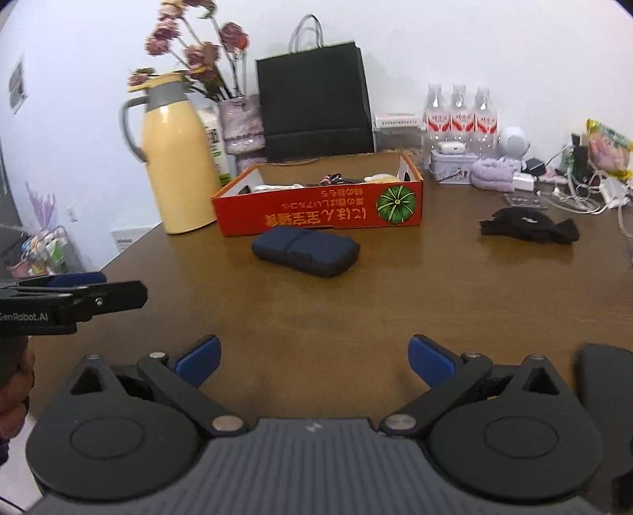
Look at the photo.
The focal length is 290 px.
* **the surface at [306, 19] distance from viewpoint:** 55 cm
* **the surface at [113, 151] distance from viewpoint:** 94 cm
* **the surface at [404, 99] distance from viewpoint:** 62 cm
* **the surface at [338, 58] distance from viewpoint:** 52 cm
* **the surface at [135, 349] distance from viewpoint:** 27 cm
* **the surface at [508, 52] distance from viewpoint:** 46 cm
